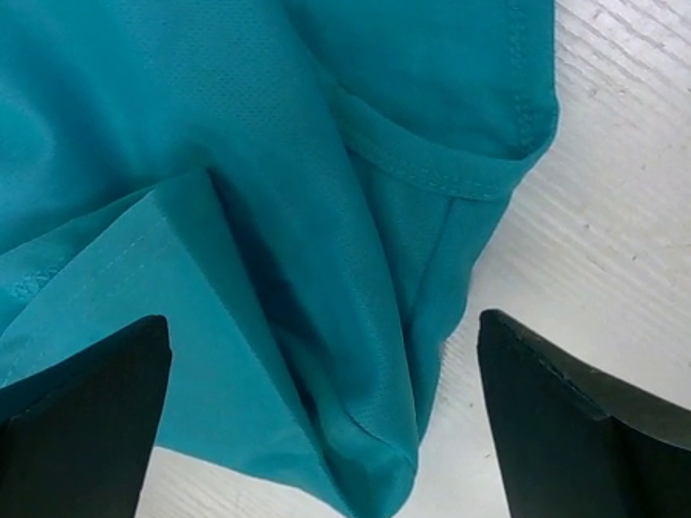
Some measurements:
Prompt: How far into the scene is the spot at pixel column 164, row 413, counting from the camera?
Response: 214 mm

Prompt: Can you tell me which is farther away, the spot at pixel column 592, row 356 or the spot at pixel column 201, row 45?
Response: the spot at pixel column 592, row 356

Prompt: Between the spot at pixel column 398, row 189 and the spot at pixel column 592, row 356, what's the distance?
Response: 88 mm

